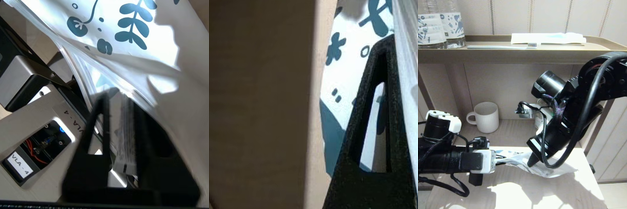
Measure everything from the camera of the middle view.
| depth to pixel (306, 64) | 242 millimeters |
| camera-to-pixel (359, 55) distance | 136 millimeters |
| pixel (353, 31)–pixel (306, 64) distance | 103 millimeters |
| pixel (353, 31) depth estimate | 140 millimeters |
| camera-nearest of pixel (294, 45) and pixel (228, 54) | pixel (294, 45) |
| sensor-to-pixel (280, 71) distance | 257 millimeters |
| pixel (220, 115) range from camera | 291 millimeters |
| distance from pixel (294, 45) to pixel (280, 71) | 19 millimeters |
